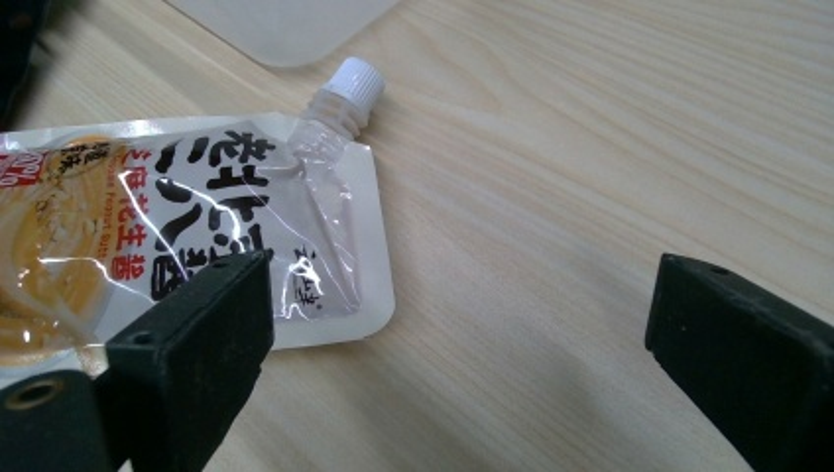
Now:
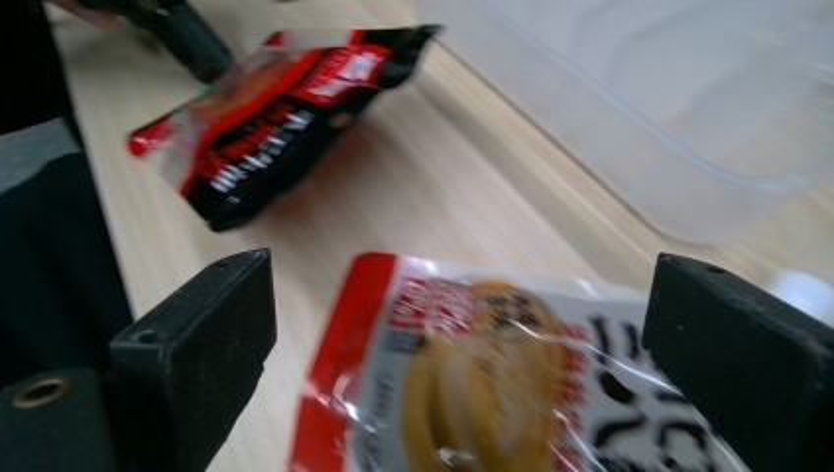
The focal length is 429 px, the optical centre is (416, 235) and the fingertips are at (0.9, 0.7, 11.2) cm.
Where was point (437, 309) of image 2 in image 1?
[6, 171]
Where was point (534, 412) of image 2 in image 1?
[91, 233]
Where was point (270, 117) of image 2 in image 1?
out of view
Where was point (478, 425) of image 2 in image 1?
[25, 259]
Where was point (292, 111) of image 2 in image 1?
out of view
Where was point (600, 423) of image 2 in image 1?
[161, 226]
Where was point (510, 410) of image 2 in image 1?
[63, 237]
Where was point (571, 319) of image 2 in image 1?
[147, 147]
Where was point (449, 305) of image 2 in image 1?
[20, 165]
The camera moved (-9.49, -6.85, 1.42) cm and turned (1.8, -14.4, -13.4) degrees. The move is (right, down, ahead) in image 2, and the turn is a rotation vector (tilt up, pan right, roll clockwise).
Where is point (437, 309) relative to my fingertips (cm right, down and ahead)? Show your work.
In image 1: (6, 171)
Lens distortion: small
Corrected for the turn = (6, 171) rotated by (-1.8, 14.4, 13.4) degrees = (195, 128)
Shift in x = 195 - 437 = -242 px
Pixels from centre = 195 - 416 = -221 px
Depth = (focal length * move right - pixels from centre * move ahead) / shift = (429 * (-9.49) - (-221) * 1.42) / (-242) = (-4071.21 - (-313.82)) / (-242) = -3757.39 / (-242) = 15.5 cm
Right of the camera = (x - centre x) * depth / focal length = (437 - 416) * 15.5 / 429 = 0.8 cm
Down from the camera = (y - centre y) * depth / focal length = (309 - 235) * 15.5 / 429 = 2.7 cm
Offset = (right, down, depth) - fingertips = (0.8, 2.7, 15.5) - (0.9, 0.7, 11.2) = (-0.1, 2.0, 4.3) cm
Between the fingers? no
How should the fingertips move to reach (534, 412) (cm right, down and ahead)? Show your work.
In image 1: (91, 233)
Lens distortion: small
Corrected for the turn = (91, 233) rotated by (-1.8, 14.4, 13.4) degrees = (242, 192)
Shift in x = 242 - 534 = -292 px
Pixels from centre = 242 - 416 = -174 px
Depth = (focal length * move right - pixels from centre * move ahead) / shift = (429 * (-9.49) - (-174) * 1.42) / (-292) = (-4071.21 - (-247.08)) / (-292) = -3824.13 / (-292) = 13.1 cm
Right of the camera = (x - centre x) * depth / focal length = (534 - 416) * 13.1 / 429 = 3.6 cm
Down from the camera = (y - centre y) * depth / focal length = (412 - 235) * 13.1 / 429 = 5.4 cm
Offset = (right, down, depth) - fingertips = (3.6, 5.4, 13.1) - (0.9, 0.7, 11.2) = (2.7, 4.7, 1.9) cm
Between the fingers? no
